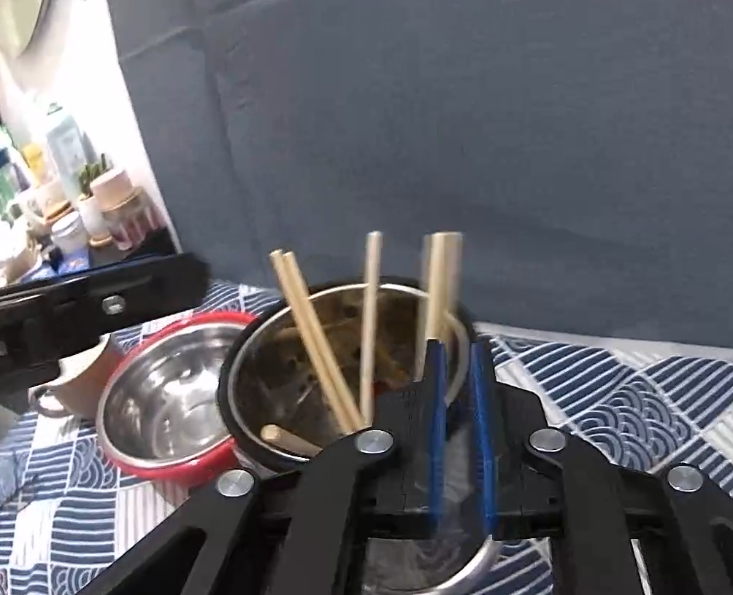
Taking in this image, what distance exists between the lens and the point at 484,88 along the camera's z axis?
262 mm

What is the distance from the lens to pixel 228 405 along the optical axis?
0.554 feet

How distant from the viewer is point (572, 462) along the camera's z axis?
2.79 inches

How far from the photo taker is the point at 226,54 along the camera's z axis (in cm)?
35.1

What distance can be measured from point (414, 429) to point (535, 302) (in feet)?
0.965

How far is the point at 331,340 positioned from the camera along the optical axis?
8.50 inches

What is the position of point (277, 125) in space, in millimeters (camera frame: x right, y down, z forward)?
(-83, -148, 371)

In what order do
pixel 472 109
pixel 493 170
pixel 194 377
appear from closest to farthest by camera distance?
pixel 472 109
pixel 493 170
pixel 194 377

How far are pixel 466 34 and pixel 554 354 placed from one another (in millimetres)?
258

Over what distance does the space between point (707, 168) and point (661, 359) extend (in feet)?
0.542

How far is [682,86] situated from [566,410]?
0.240 metres

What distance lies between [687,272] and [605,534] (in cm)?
29.1

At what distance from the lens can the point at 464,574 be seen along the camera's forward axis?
0.221 metres

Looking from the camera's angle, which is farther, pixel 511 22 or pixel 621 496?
pixel 511 22

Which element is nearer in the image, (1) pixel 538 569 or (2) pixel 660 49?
(2) pixel 660 49

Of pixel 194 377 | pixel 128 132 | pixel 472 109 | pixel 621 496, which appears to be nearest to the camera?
pixel 621 496

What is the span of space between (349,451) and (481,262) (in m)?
0.294

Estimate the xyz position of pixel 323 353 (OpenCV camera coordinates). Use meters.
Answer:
(-0.020, 0.026, 0.205)

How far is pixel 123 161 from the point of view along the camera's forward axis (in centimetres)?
55.9

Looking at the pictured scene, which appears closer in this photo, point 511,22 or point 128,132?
point 511,22

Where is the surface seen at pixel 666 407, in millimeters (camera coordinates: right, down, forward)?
(217, 90, 273)

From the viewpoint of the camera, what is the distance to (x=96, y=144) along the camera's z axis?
577 mm

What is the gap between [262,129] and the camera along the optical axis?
1.258 ft
